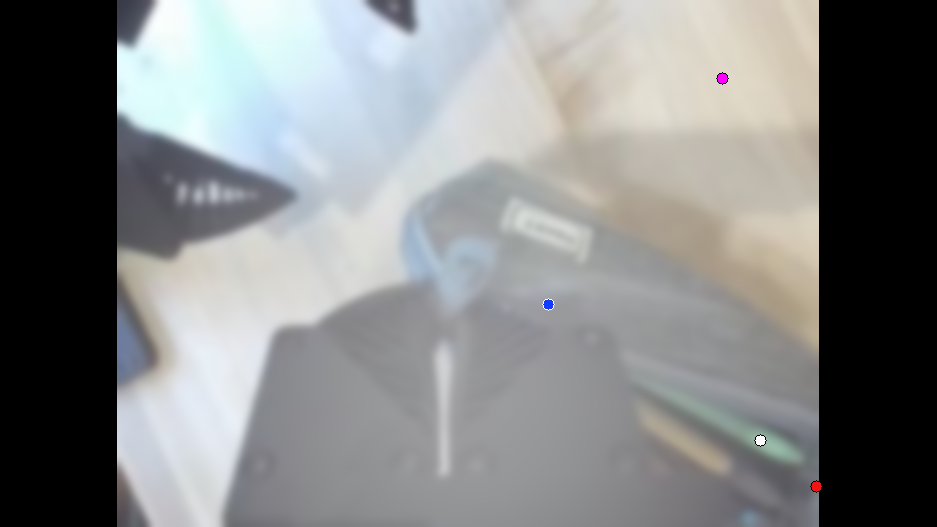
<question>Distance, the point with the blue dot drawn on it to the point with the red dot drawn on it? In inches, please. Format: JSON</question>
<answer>{"result_in": 5.2}</answer>
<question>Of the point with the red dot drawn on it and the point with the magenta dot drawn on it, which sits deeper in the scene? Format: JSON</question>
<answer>{"result": "point with the magenta dot drawn on it"}</answer>
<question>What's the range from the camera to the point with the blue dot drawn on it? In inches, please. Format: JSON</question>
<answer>{"result_in": 9.0}</answer>
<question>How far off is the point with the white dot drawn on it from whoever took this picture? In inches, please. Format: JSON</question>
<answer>{"result_in": 9.3}</answer>
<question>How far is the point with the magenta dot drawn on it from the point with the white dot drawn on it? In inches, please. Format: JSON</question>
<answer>{"result_in": 6.4}</answer>
